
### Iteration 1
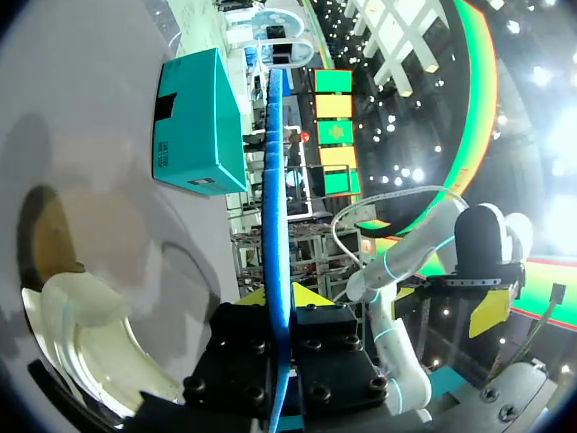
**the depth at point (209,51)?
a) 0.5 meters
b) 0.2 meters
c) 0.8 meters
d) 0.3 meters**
d


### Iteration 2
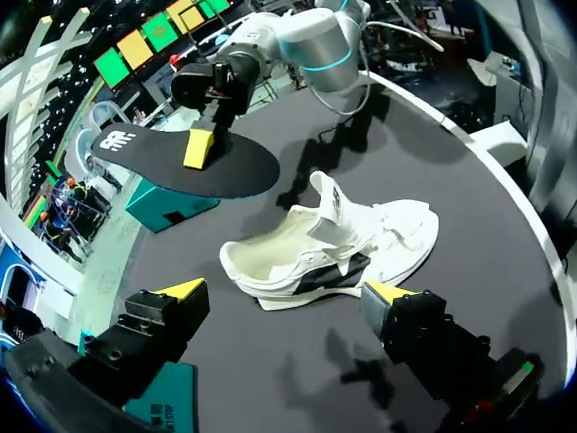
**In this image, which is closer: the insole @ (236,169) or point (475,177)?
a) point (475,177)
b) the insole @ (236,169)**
b

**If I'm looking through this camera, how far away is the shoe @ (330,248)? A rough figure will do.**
0.2 meters

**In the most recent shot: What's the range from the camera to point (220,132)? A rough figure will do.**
0.2 meters


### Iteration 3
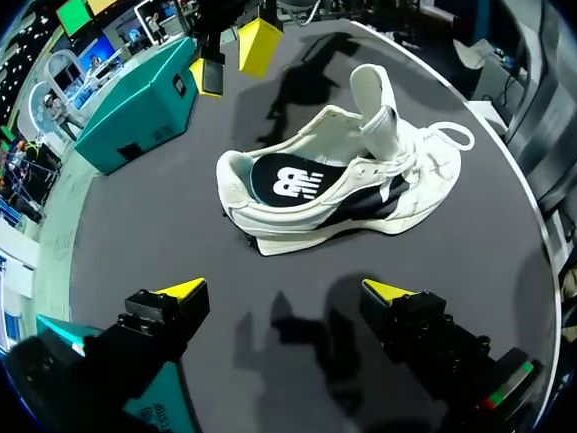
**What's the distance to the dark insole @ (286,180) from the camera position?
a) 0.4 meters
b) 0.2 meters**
b

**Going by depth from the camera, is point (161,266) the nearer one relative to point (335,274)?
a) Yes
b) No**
b

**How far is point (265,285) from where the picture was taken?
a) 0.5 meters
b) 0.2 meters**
b

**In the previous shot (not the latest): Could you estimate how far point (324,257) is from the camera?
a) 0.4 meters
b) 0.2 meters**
b

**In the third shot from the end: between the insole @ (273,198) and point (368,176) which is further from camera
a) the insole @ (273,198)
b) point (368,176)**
b

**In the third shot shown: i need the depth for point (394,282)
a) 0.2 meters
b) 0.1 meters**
a

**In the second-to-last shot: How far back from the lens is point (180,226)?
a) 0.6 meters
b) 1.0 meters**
a

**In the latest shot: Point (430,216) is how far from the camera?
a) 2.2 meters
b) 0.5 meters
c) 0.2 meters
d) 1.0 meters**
c

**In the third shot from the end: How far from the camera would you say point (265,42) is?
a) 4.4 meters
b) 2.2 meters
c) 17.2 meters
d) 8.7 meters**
a

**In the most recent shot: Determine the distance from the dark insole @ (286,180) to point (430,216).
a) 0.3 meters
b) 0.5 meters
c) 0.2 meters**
c

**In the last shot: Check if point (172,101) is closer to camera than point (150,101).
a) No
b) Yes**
a

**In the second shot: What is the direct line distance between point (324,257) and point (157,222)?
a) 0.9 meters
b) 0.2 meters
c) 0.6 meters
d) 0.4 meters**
c

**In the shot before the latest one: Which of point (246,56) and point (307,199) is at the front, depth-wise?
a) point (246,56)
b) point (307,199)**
a

